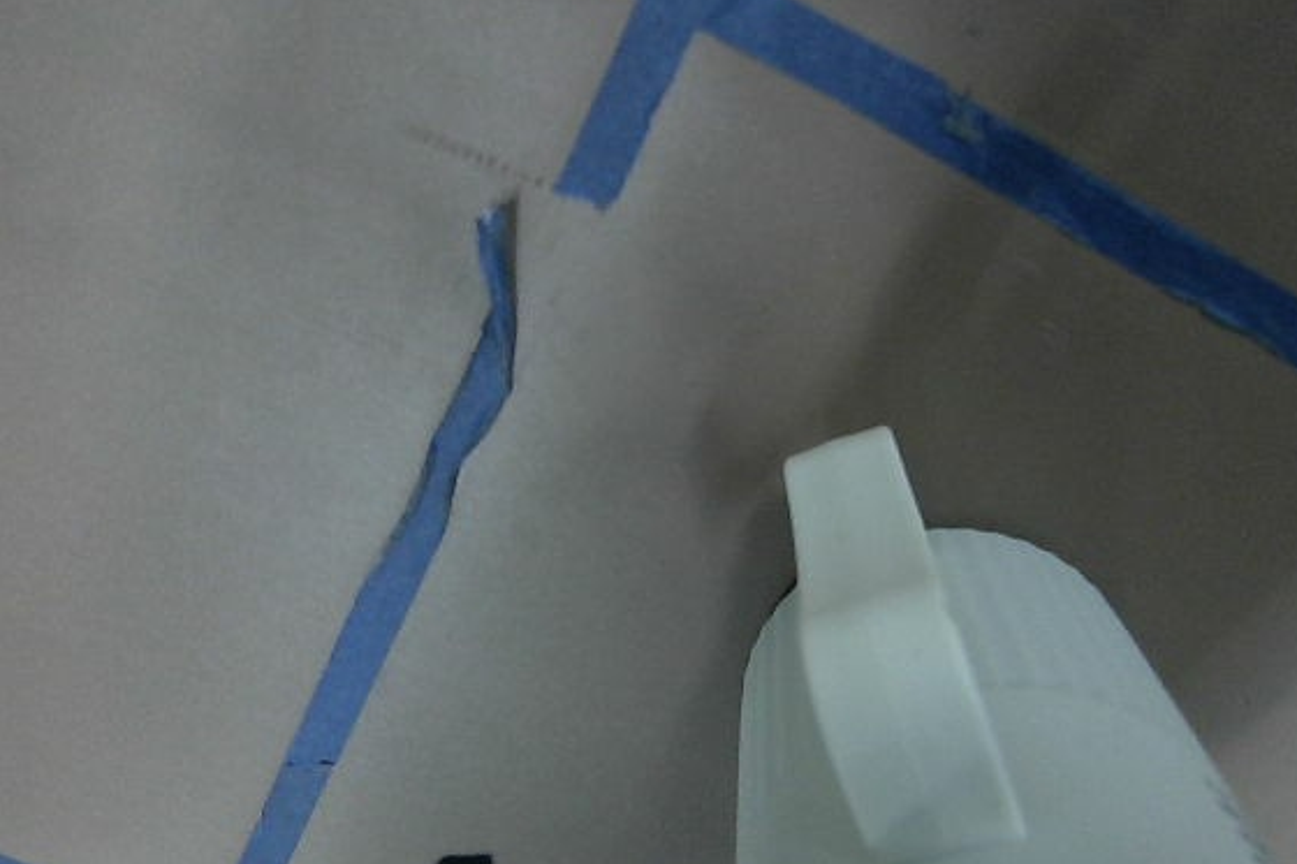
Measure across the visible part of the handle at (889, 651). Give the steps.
Real span ≈ 1.8 cm
Edges: (807, 680), (954, 630)
Apparent span = √((954 − 807)² + (680 − 630)²) = 155 px
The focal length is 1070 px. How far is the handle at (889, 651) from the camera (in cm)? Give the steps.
Distance from the camera = focal length × real span ÷ apparent span = 1070 × 1.8 ÷ 155 = 12.4 cm
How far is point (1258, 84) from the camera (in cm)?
16.7
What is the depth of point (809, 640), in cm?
12.7
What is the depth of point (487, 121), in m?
0.17
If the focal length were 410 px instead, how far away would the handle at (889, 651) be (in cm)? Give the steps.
Distance from the camera = focal length × real span ÷ apparent span = 410 × 1.8 ÷ 155 = 4.8 cm
